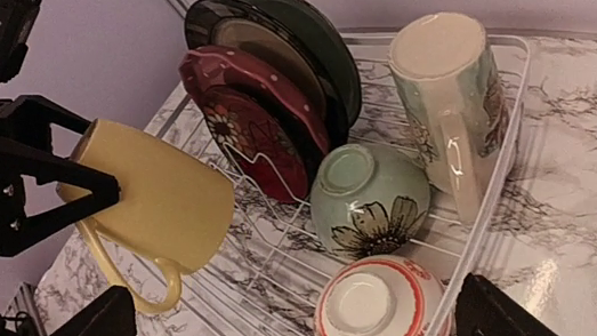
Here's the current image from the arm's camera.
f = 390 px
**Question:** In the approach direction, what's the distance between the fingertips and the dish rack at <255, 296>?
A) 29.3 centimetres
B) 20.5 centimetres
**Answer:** B) 20.5 centimetres

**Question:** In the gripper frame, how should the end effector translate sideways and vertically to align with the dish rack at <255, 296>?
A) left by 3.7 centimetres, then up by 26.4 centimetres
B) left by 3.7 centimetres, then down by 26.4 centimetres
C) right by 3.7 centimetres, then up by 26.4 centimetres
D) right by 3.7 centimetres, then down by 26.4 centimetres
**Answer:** B) left by 3.7 centimetres, then down by 26.4 centimetres

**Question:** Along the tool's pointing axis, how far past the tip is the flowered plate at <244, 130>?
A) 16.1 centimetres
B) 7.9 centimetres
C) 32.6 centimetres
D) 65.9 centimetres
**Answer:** C) 32.6 centimetres

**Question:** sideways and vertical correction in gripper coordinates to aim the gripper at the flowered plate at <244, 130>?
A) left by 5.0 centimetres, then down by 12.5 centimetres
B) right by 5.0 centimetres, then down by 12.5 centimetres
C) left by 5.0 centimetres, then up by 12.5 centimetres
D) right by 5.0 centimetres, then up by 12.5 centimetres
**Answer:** A) left by 5.0 centimetres, then down by 12.5 centimetres

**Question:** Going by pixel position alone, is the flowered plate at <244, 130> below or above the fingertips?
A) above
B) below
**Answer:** A) above

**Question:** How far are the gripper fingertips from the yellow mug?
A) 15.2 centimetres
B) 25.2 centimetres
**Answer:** A) 15.2 centimetres

